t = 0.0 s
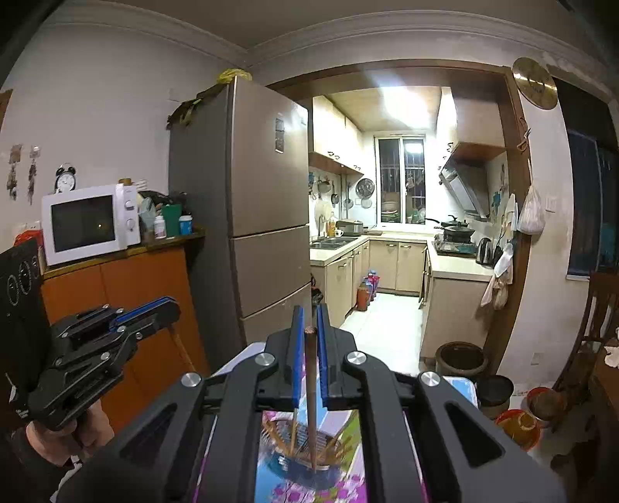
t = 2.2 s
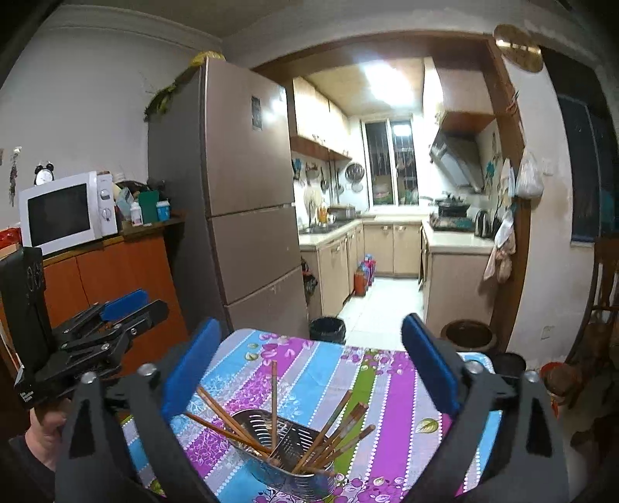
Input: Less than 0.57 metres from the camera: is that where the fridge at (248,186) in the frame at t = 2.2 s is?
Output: no
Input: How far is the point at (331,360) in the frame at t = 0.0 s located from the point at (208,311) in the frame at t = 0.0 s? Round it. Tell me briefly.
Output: Best guess: 1.2 metres.
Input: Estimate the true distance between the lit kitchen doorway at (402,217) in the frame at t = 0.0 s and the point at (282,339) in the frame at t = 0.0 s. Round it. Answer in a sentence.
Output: That's roughly 3.6 metres.
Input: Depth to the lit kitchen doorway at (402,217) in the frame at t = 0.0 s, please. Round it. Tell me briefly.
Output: Maybe 3.4 metres.
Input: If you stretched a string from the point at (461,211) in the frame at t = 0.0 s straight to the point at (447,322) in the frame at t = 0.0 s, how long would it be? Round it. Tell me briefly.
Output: Best guess: 2.0 metres.
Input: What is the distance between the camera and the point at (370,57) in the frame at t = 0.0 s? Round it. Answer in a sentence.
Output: It's about 1.0 metres away.
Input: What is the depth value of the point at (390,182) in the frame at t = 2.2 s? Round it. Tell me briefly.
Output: Around 3.2 metres.
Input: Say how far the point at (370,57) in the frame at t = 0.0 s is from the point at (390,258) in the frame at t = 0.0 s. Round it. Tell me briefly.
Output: About 2.4 metres.
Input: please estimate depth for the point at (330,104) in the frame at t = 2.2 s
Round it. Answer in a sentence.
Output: That's 2.4 metres.
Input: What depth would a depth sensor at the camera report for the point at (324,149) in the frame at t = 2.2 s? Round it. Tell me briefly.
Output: Roughly 2.4 metres.
